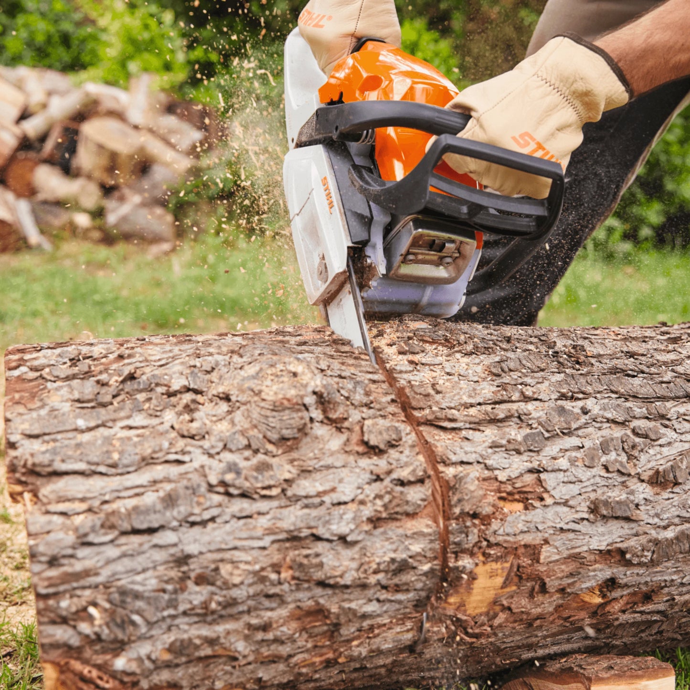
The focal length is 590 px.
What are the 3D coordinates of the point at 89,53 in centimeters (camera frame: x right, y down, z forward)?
(-149, -169, 341)

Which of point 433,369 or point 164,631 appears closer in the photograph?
point 164,631

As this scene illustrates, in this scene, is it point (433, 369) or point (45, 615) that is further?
point (433, 369)

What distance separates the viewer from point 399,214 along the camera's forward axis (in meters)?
1.27

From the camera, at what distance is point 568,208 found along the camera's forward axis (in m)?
2.34

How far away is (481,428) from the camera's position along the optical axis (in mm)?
1247

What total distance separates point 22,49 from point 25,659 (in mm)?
3236

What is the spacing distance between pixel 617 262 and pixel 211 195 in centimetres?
278

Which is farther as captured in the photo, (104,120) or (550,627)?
(104,120)

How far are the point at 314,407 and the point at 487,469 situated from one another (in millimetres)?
376

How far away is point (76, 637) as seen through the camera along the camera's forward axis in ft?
2.87

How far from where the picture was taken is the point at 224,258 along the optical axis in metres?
3.31

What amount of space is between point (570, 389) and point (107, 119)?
3.07 m

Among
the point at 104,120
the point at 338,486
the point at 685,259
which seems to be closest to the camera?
the point at 338,486

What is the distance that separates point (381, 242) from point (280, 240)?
160cm

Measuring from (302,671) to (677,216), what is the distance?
4.37m

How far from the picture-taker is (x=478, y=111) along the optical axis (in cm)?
124

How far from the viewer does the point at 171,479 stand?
3.24 feet

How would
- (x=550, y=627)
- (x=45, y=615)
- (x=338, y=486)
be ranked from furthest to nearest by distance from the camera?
1. (x=550, y=627)
2. (x=338, y=486)
3. (x=45, y=615)

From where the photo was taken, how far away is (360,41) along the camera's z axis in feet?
5.45

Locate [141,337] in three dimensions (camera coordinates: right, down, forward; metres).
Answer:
(-0.48, -0.02, 1.39)

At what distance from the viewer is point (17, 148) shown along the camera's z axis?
3254mm

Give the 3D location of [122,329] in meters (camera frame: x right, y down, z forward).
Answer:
(-1.07, -0.07, 2.82)
